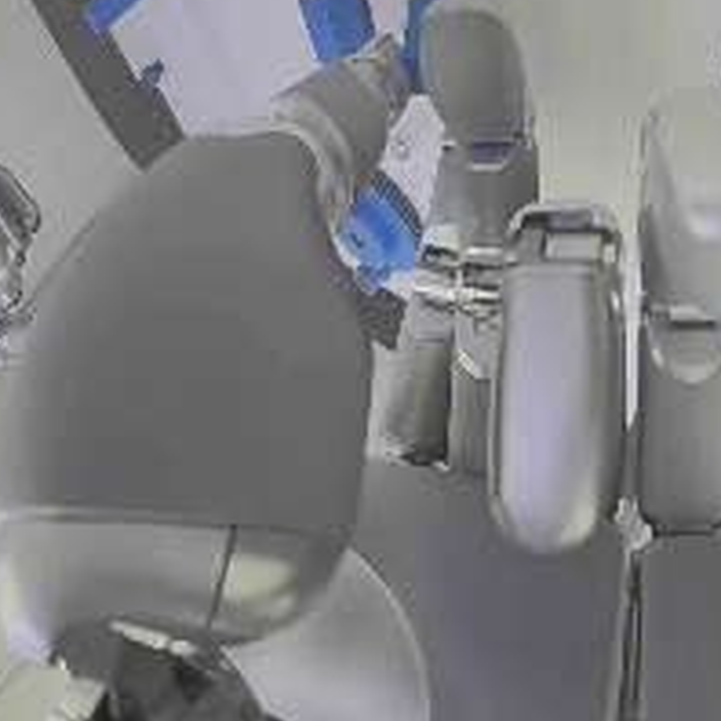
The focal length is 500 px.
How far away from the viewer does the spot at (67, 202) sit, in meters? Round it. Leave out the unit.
1.50
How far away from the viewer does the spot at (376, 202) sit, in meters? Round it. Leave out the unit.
0.22
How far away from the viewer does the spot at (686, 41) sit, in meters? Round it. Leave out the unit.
0.09
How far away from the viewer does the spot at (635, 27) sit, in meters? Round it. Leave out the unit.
0.09
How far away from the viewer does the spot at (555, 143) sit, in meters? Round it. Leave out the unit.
0.14
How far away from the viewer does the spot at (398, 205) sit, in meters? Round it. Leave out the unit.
0.22
